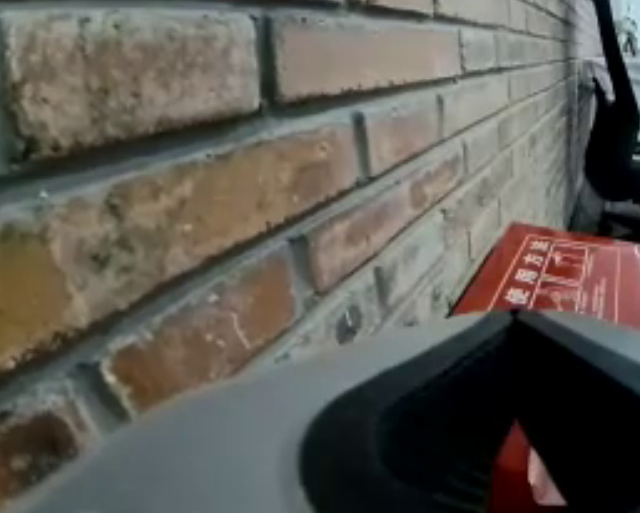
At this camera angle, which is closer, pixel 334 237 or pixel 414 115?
pixel 334 237

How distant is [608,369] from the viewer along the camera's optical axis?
6.7 centimetres

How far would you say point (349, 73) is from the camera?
0.229 m

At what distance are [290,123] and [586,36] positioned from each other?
5.385ft

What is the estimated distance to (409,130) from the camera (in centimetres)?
29.5

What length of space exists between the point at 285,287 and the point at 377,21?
0.610 feet

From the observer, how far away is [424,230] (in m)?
0.348

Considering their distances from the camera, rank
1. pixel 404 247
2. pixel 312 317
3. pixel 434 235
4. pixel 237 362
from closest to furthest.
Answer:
pixel 237 362 → pixel 312 317 → pixel 404 247 → pixel 434 235

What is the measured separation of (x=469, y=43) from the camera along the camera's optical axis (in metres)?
0.344

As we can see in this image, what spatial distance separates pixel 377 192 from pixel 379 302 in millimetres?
89

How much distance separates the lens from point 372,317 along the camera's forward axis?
0.309 m

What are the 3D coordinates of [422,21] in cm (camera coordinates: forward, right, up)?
(27.1, 7.2, 19.6)

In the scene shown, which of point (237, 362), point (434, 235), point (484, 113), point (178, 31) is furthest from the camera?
point (484, 113)

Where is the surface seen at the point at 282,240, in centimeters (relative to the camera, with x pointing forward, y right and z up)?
(22.5, -2.1, 0.9)

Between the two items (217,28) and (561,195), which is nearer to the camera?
(217,28)

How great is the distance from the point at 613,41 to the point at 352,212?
94.0 cm

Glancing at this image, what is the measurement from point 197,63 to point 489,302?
13.12 inches

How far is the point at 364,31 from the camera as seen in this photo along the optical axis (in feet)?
0.745

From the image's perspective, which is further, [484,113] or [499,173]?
[499,173]

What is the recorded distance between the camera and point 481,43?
36.9 cm

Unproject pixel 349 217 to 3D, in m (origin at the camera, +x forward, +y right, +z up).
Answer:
(0.264, 0.019, 0.025)

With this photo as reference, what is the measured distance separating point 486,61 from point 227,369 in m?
0.418

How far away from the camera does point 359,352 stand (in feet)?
0.332
